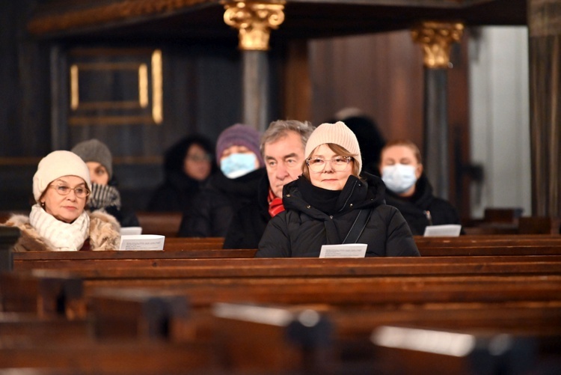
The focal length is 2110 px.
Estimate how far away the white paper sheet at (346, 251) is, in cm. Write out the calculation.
Opposite edges: (320, 251), (366, 250)
Real span ≈ 22.2 cm
Span in pixels = √((366 - 320)² + (251 - 250)²) = 46 px
Distance = focal length · real span / span in pixels = 2110 · 22.2 / 46 = 1018.3 cm
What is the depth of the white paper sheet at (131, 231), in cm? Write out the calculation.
Opposite edges: (119, 231), (142, 230)
Real span ≈ 14.5 cm
Span in pixels = √((142 - 119)² + (231 - 230)²) = 23 px
Distance = focal length · real span / span in pixels = 2110 · 14.5 / 23 = 1330.2 cm
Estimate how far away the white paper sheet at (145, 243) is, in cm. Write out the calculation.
Opposite edges: (119, 242), (164, 242)
Real span ≈ 23.4 cm
Span in pixels = 164 - 119 = 45 px
Distance = focal length · real span / span in pixels = 2110 · 23.4 / 45 = 1097.2 cm
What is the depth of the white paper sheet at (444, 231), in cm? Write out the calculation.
Opposite edges: (424, 230), (461, 230)
Real span ≈ 24.4 cm
Span in pixels = 461 - 424 = 37 px
Distance = focal length · real span / span in pixels = 2110 · 24.4 / 37 = 1391.5 cm
